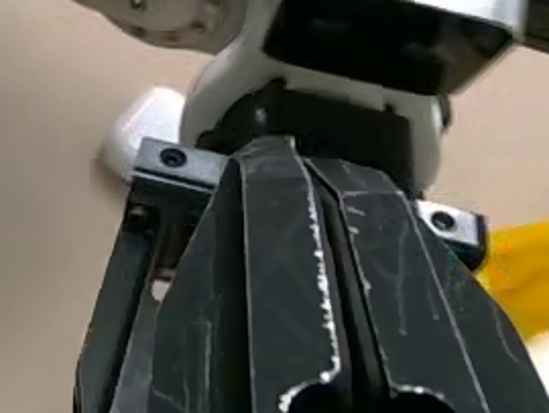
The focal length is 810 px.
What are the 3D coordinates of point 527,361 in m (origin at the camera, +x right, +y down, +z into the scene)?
(0.020, 0.012, 0.066)

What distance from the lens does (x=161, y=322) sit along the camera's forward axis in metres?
0.068

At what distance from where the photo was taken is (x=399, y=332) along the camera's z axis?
6.5 centimetres

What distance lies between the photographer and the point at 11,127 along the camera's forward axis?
0.349 m

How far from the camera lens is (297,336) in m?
0.062

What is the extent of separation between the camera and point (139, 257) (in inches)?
6.07

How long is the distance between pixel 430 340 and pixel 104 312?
0.303 ft

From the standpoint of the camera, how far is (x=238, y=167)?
8.0 cm

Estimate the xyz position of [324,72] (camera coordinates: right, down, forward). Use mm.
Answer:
(10, -26, 156)

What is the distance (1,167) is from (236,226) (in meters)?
0.289

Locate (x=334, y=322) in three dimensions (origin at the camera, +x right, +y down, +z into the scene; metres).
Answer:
(0.005, 0.009, 0.064)

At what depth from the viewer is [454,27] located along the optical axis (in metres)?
0.127

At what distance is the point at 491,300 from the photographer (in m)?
0.070

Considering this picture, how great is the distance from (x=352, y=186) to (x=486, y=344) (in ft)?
0.071

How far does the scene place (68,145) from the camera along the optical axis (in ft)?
1.170

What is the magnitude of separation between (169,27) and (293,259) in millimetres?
194
